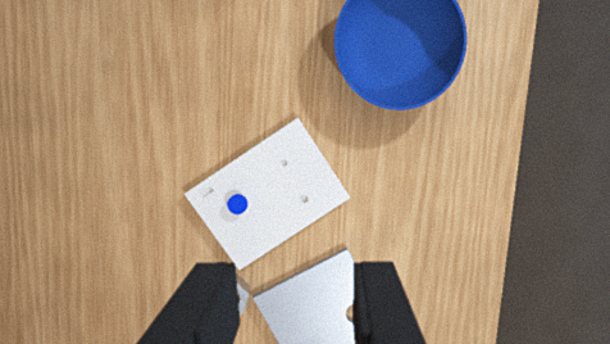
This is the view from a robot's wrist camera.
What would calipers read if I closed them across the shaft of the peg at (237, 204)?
About 2.0 cm.
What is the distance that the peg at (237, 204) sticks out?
About 0.8 cm.
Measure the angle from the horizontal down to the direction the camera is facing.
About 85 deg.
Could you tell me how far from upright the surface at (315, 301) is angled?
About 90 deg.
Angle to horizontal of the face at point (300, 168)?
About 0 deg.
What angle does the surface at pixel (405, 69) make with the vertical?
About 90 deg.
